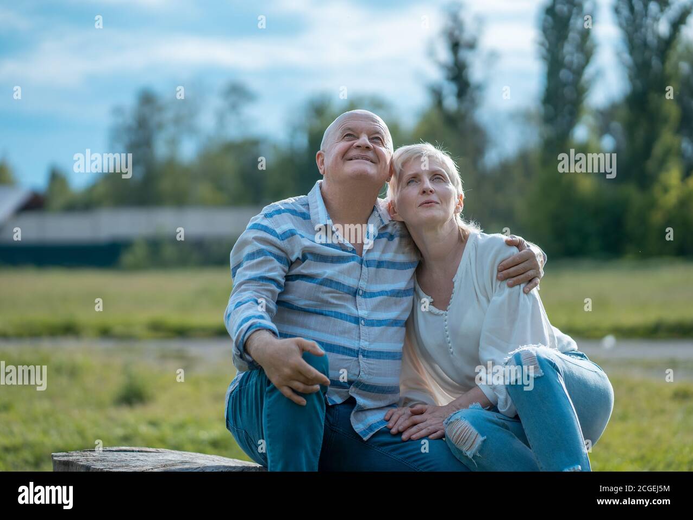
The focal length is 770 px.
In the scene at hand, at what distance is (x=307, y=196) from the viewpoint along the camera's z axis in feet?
10.5

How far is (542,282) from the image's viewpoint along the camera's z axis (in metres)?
18.5

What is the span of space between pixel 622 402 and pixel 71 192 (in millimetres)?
53185

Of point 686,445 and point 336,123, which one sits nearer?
point 336,123

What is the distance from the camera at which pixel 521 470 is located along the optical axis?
2.63m

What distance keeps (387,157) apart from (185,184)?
150 ft

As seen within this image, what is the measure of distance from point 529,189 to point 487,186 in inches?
141

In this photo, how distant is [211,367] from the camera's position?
9674 mm

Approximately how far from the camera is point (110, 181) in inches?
1862

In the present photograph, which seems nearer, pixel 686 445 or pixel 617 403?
pixel 686 445

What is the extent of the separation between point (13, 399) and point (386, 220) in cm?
558

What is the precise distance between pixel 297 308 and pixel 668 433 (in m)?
3.98

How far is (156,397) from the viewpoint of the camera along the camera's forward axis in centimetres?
781

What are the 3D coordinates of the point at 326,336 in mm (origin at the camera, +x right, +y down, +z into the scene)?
(-75, 288, 2902)

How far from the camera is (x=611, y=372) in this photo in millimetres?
8447

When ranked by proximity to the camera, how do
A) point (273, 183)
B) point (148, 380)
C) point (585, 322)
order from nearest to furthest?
1. point (148, 380)
2. point (585, 322)
3. point (273, 183)

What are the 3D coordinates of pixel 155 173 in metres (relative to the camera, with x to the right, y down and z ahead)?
(-11.46, -5.21, 46.43)

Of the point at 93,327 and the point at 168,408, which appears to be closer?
the point at 168,408

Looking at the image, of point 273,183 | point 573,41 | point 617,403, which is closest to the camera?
point 617,403

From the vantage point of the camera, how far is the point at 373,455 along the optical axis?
2.86 metres

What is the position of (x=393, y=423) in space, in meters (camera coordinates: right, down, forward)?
(0.18, 0.62, 2.91)

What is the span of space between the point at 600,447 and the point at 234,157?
42.5 metres

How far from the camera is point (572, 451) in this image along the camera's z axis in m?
2.48
